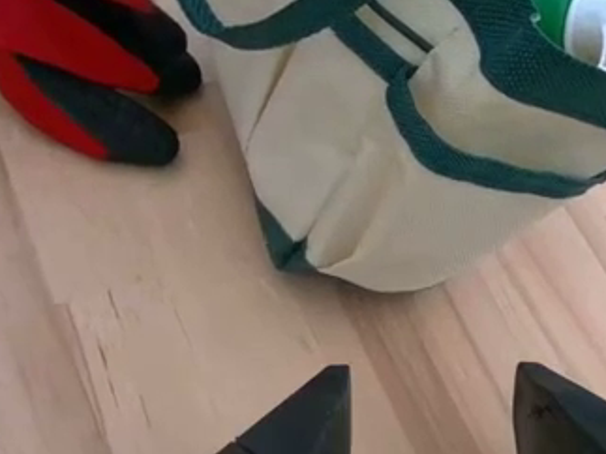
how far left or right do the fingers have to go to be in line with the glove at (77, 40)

0.134 m left

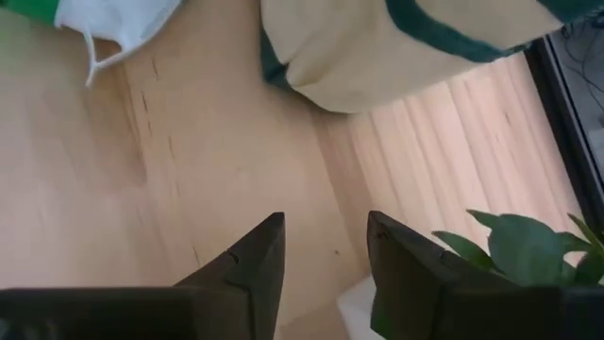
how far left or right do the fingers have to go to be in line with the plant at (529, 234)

0.098 m right

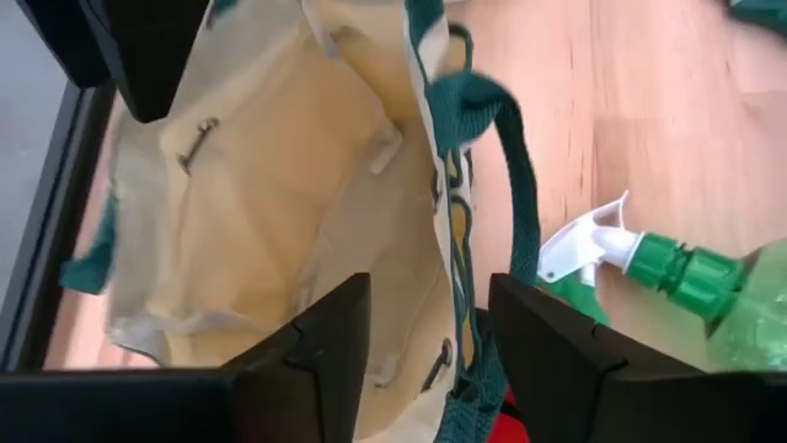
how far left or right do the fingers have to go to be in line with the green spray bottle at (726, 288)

0.152 m right

